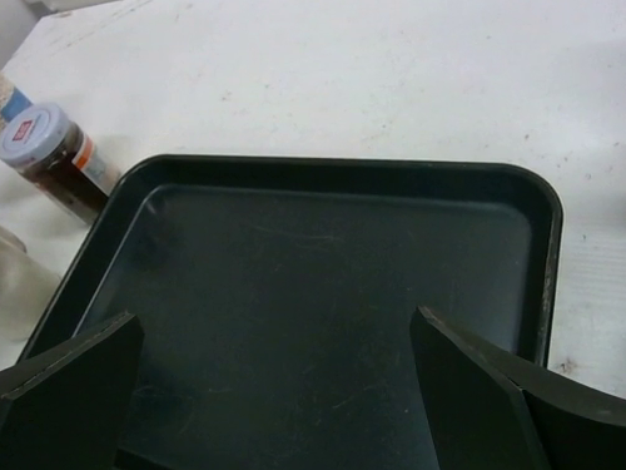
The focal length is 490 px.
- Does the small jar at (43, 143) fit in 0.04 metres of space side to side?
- no
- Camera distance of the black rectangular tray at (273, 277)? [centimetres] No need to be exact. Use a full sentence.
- The black rectangular tray at (273, 277) is at a depth of 35 centimetres.
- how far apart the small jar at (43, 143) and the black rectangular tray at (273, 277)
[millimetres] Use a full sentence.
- In the real scene, the small jar at (43, 143) and the black rectangular tray at (273, 277) are separated by 202 millimetres, point to point.
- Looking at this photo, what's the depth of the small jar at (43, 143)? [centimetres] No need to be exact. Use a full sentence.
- From where the picture was taken, the small jar at (43, 143) is about 37 centimetres away.
